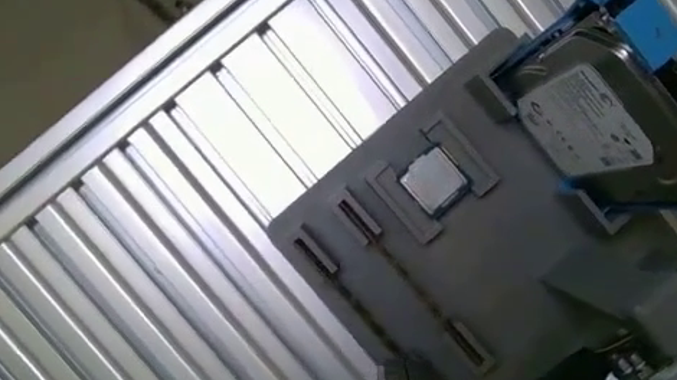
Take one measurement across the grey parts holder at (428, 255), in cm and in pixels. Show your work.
Actual span: about 16.8 cm
Edges: (361, 342), (557, 174)
Apparent span = sqrt((557 - 361)^2 + (342 - 174)^2) = 258 px
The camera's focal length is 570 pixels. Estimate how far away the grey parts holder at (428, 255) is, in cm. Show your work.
Distance from the camera = focal length * actual span / apparent span = 570 * 16.8 / 258 = 37.1 cm
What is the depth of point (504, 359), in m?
0.376
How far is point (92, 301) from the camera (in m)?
0.376
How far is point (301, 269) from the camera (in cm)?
36.9
